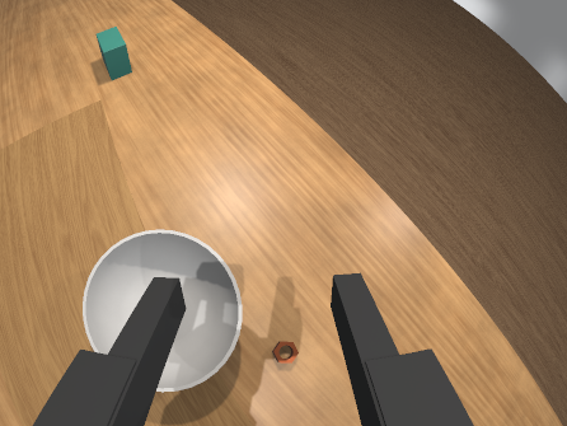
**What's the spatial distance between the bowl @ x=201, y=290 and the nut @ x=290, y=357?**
0.098 metres

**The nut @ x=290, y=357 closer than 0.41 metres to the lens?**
yes

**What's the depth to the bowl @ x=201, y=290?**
0.252 metres

